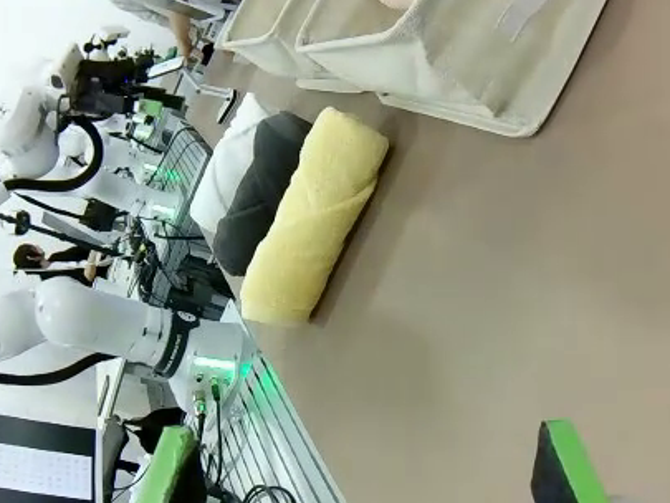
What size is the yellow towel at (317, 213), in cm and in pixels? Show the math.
True span: about 21.1 cm
Edge pixels: (269, 321), (358, 122)
Apparent span = sqrt((358 - 269)^2 + (321 - 122)^2) = 218 px
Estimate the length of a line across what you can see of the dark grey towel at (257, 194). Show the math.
True span: about 21.4 cm
Edge pixels: (226, 272), (290, 112)
Apparent span = sqrt((290 - 226)^2 + (272 - 112)^2) = 172 px
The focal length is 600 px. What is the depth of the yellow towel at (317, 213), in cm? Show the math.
Distance = focal length * true span / apparent span = 600 * 21.1 / 218 = 58.1 cm
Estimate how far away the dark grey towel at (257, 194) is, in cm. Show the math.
Distance = focal length * true span / apparent span = 600 * 21.4 / 172 = 74.7 cm
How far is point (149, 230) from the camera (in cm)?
210.5
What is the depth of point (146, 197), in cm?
206.5
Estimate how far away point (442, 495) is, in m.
0.383
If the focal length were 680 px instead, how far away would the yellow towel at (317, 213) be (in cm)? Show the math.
Distance = focal length * true span / apparent span = 680 * 21.1 / 218 = 65.8 cm
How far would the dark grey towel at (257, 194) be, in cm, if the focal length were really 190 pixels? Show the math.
Distance = focal length * true span / apparent span = 190 * 21.4 / 172 = 23.6 cm
